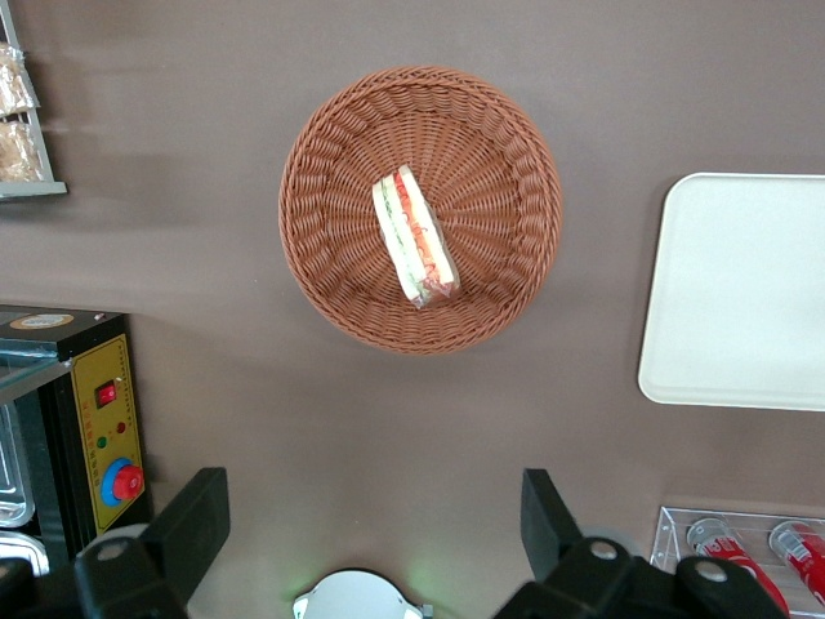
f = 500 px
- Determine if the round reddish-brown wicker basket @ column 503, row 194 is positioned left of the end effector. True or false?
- false
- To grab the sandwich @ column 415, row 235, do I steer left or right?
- right
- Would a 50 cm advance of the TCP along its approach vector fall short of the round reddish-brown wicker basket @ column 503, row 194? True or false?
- false
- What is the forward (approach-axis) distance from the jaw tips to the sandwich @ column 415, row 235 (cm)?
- 33 cm
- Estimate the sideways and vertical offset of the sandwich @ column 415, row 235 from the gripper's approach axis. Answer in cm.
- right by 1 cm, up by 8 cm
